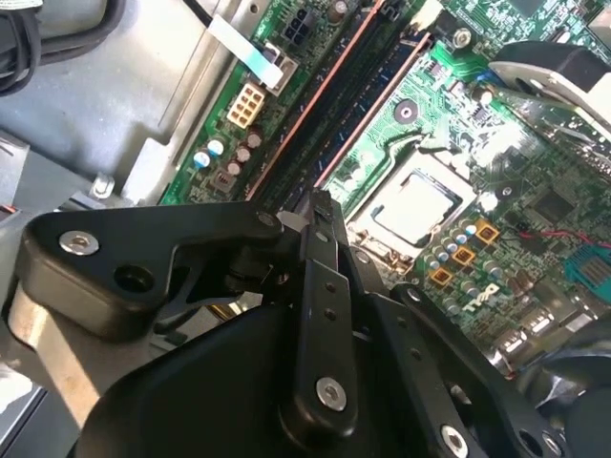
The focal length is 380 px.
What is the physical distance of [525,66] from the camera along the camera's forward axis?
129mm

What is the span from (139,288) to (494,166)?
0.628ft

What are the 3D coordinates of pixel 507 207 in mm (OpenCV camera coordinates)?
(116, -12, 214)

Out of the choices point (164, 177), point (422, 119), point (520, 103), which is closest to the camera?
point (520, 103)

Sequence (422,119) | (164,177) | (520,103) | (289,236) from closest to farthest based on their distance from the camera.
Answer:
(289,236)
(520,103)
(422,119)
(164,177)

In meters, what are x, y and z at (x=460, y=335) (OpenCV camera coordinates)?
(0.044, 0.030, 0.107)

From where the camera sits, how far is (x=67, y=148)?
8.31 inches

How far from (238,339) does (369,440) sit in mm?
30

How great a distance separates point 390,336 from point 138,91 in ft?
0.600

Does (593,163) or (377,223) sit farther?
(377,223)

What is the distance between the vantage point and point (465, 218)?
0.700ft

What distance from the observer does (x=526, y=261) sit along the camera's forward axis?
23.3 centimetres

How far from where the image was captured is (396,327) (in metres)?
0.088

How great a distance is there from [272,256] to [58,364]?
2.21 inches

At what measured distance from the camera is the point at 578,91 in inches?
4.59

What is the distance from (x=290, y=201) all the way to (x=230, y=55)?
0.254 feet

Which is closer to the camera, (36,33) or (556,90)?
(556,90)

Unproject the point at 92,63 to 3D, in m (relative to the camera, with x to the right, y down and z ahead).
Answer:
(-0.108, -0.084, 0.190)

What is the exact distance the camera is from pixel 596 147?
14.0 centimetres

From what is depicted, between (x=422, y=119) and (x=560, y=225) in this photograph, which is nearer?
(x=422, y=119)

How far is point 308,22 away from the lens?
156 mm

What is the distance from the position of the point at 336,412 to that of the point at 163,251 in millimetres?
46

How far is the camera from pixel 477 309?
25.2cm
